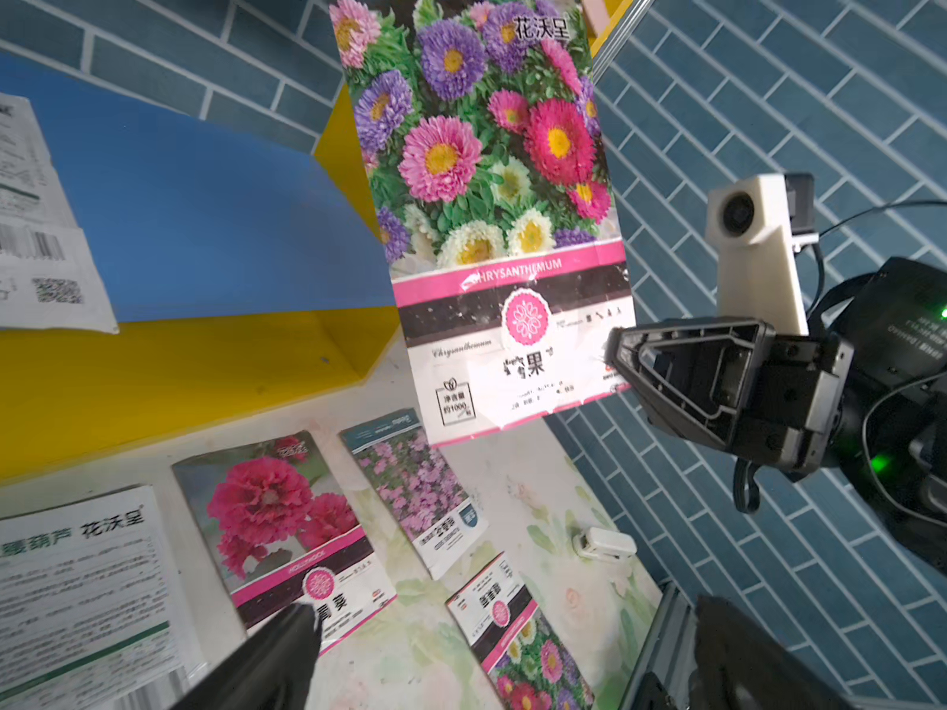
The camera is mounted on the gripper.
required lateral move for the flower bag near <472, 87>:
left
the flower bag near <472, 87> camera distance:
17.4 centimetres
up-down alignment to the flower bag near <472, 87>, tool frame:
up by 11.6 centimetres
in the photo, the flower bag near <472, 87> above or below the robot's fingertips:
above
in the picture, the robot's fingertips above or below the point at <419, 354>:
below
